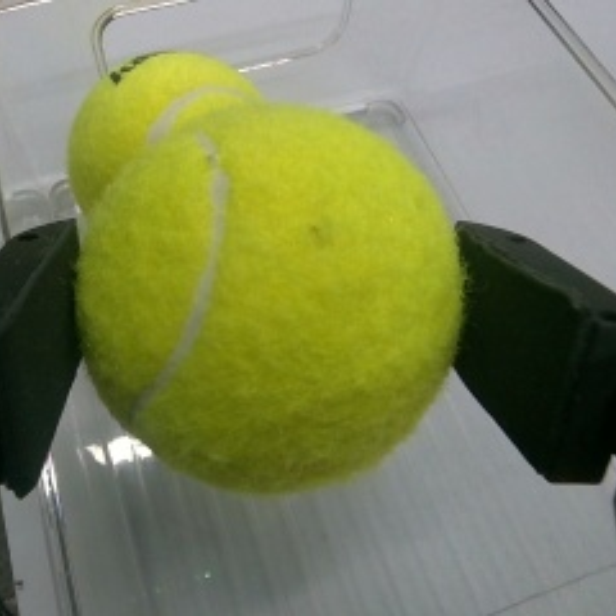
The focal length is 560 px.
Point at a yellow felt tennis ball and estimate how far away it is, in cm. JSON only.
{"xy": [270, 270], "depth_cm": 6.3}
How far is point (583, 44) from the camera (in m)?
0.253
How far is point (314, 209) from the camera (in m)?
0.065
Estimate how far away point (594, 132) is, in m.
0.232
